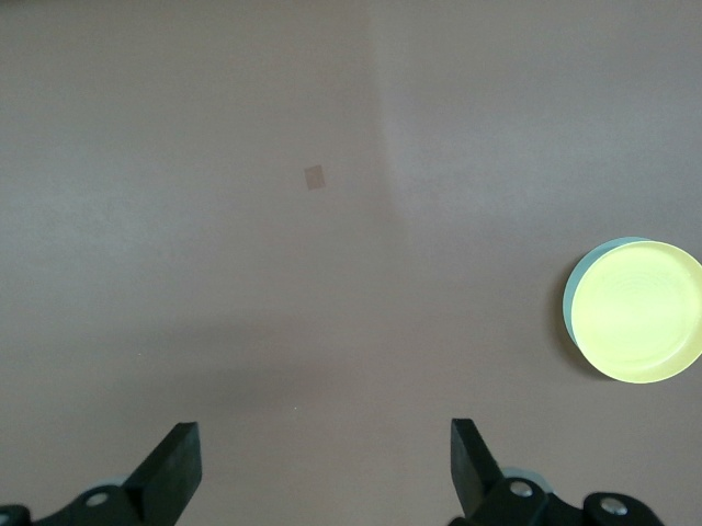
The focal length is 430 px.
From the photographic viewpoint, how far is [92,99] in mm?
565

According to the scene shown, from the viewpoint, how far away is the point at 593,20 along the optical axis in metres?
0.550

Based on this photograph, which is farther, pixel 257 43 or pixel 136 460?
pixel 136 460

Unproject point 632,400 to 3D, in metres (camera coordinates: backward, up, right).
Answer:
(-0.582, -0.184, 0.384)

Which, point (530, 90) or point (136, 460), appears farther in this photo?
point (136, 460)

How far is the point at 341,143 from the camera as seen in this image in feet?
1.852

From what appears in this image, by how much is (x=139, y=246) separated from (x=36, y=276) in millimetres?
151

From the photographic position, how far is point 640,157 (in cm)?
56.1

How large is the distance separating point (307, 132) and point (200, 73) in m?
0.162

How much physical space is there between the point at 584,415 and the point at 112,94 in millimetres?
777

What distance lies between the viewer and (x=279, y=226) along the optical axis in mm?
572

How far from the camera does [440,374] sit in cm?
58.2

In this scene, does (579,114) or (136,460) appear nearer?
(579,114)

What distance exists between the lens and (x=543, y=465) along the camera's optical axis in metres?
0.589

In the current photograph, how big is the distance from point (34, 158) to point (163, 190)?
18.2cm

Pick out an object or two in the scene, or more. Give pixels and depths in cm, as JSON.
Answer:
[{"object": "green plate", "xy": [581, 290], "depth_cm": 56.8}, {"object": "yellow plate", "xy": [638, 311], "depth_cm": 56.8}, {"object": "table", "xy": [326, 460], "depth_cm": 59.2}]

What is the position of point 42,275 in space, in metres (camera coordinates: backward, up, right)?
(-0.580, -0.011, -0.430)

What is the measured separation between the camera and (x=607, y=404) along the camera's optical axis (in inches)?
22.95
